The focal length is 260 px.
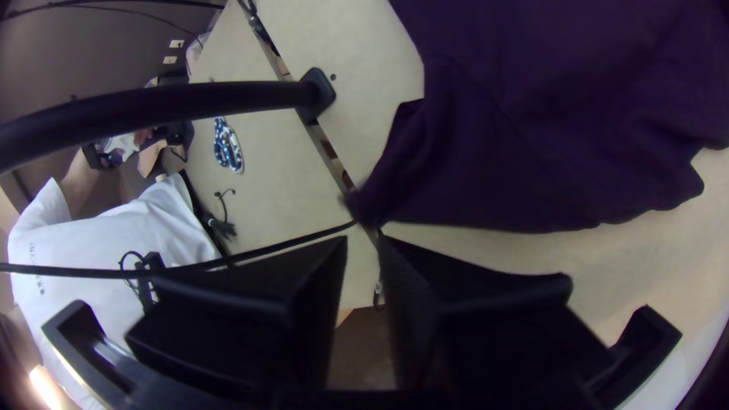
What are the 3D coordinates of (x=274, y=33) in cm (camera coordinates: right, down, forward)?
(-11.3, -17.7, 27.8)

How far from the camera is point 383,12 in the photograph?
212 mm

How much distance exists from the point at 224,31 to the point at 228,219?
0.333 meters

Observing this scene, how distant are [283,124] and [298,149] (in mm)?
37

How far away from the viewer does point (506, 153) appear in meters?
0.179

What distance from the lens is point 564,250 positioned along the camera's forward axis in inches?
7.14

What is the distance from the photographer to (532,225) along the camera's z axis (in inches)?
7.20

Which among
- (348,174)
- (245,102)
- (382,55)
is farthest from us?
(348,174)

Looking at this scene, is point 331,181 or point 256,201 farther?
point 256,201

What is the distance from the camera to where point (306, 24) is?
0.255 metres

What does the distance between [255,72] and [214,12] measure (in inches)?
69.59

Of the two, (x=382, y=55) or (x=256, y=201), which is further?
(x=256, y=201)

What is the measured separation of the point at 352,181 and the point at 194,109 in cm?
17.6

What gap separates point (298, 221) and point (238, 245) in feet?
0.670

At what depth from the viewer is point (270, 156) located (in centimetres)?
33.0

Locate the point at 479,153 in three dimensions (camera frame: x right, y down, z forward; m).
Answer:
(0.087, -0.016, 0.184)

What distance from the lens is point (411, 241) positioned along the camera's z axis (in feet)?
0.847

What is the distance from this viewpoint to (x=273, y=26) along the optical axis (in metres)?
0.277

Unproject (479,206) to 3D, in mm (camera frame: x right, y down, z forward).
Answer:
(94, 26, 199)

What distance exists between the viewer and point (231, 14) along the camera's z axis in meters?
0.311

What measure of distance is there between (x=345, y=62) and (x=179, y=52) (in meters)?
2.130

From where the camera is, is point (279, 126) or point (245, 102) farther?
point (279, 126)

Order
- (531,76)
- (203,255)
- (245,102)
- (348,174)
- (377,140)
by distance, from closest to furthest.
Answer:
1. (531,76)
2. (245,102)
3. (377,140)
4. (348,174)
5. (203,255)
